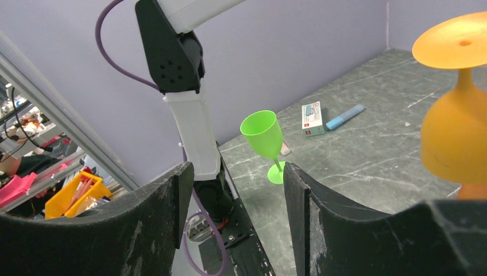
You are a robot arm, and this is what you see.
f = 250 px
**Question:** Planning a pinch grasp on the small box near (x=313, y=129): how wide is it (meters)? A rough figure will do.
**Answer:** 0.05m

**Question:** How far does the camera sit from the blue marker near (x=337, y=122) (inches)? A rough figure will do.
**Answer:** 26in

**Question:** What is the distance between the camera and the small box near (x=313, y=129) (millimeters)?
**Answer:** 671mm

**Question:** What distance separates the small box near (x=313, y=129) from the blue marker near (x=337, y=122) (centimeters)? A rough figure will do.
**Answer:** 7cm

